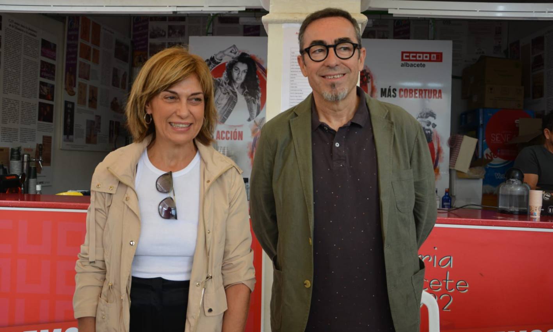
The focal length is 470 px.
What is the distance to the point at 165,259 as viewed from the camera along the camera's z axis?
4.82 ft

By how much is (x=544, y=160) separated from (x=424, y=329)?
1807 mm

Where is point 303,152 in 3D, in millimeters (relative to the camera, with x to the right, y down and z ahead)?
(89, -44, 1536)

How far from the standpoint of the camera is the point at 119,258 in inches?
56.6

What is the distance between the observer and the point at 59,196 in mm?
3301

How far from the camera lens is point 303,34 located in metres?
1.62

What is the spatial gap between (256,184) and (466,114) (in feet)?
15.4

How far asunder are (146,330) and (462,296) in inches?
82.3

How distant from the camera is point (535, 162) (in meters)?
3.72

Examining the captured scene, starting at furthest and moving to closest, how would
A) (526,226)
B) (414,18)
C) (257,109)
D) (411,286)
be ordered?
(414,18)
(257,109)
(526,226)
(411,286)

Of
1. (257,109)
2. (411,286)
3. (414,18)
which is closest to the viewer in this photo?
(411,286)

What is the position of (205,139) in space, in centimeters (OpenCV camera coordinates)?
(-25, -9, 162)

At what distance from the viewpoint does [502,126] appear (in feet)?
17.7

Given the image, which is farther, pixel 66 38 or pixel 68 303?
pixel 66 38

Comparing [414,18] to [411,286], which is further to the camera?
[414,18]

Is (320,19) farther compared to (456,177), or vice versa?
(456,177)

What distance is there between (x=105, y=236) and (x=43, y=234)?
1659 mm

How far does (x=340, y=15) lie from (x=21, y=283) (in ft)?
8.20

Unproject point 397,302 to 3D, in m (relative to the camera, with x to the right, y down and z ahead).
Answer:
(0.38, 0.43, 1.49)

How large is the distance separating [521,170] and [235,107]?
8.86 ft

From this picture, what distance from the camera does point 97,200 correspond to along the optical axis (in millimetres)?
1467

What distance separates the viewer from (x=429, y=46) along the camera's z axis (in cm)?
493

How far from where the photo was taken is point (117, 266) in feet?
4.72
